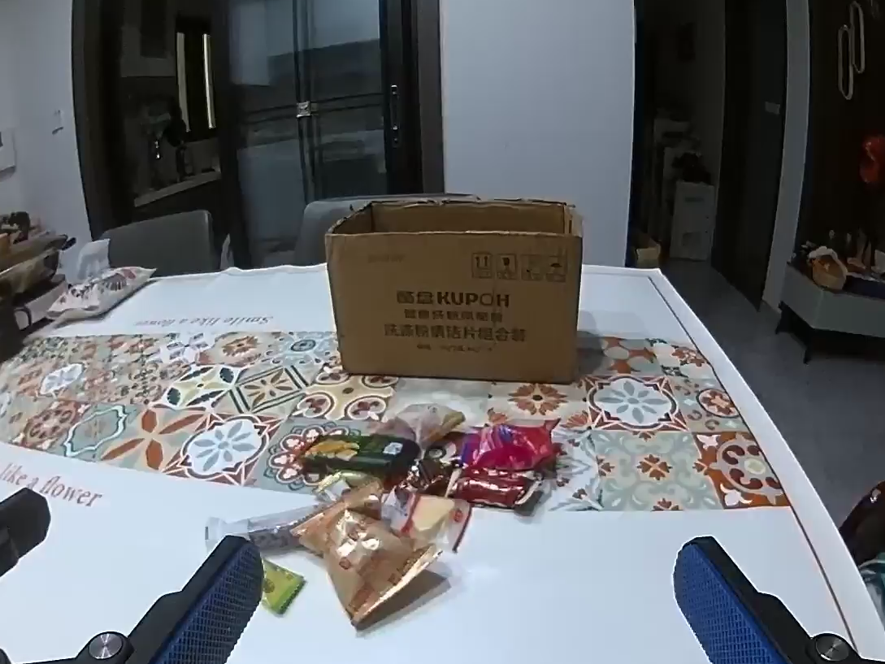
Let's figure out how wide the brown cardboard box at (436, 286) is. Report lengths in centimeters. Roughly 22.8 cm.
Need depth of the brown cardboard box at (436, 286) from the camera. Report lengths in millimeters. Roughly 440 mm.
